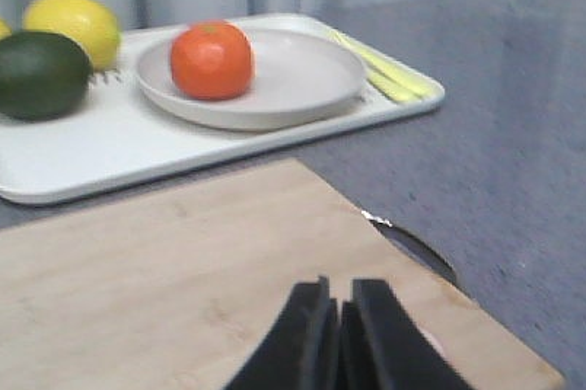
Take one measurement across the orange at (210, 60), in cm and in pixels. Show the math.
Real span ≈ 6.6 cm
Endpoints: (171, 60), (252, 60)
Apparent span = 252 − 171 = 81 px
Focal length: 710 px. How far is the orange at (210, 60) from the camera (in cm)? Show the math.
Depth = focal length × real span ÷ apparent span = 710 × 6.6 ÷ 81 = 57.9 cm
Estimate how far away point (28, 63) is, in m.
0.52
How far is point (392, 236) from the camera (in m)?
0.45
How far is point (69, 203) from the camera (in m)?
0.46
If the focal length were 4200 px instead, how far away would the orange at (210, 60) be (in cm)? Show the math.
Depth = focal length × real span ÷ apparent span = 4200 × 6.6 ÷ 81 = 342.2 cm
